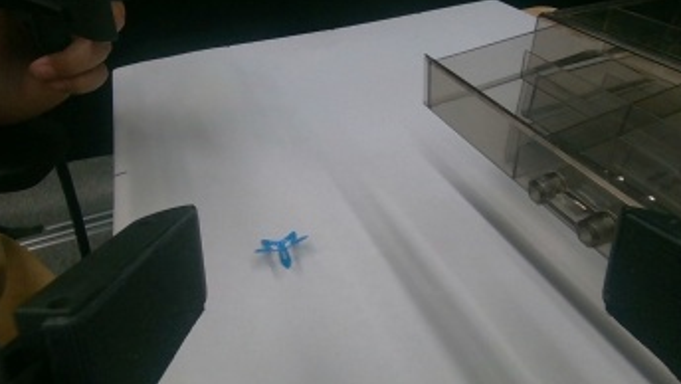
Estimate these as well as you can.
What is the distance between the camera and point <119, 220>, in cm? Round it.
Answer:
29 cm.
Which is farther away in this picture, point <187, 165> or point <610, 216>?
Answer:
Point <187, 165>.
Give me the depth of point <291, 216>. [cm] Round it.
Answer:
28 cm.
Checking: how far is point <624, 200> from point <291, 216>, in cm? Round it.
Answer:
19 cm.
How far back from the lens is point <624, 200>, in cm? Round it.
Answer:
13 cm.
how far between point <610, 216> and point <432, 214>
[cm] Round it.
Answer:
14 cm.
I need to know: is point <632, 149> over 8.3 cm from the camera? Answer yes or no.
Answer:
Yes.
